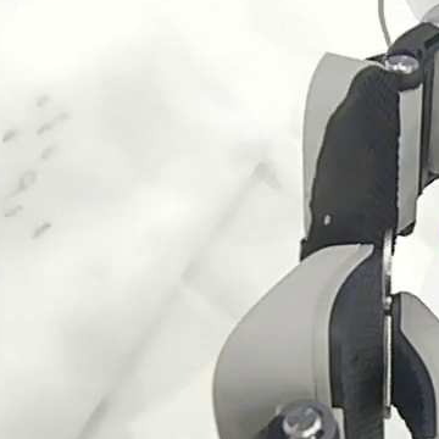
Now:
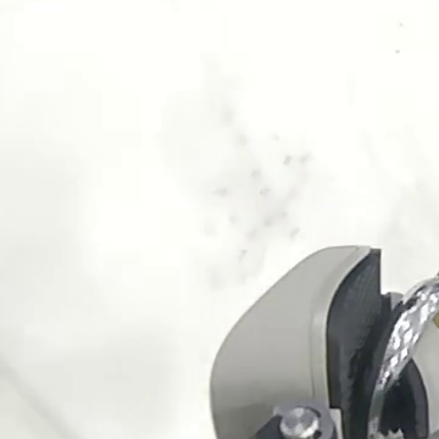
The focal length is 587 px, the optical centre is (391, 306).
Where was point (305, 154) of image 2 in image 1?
[60, 113]
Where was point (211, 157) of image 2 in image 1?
out of view
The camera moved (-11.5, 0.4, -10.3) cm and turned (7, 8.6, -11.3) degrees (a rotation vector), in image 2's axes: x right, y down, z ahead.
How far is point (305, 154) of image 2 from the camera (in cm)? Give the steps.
Match in image 1: (60, 113)
Lens distortion: too large to triangulate
Estimated depth ≈ 34.0 cm
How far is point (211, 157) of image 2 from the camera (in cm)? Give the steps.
Match in image 1: out of view, so can't triangulate
Estimated depth ≈ 26.8 cm
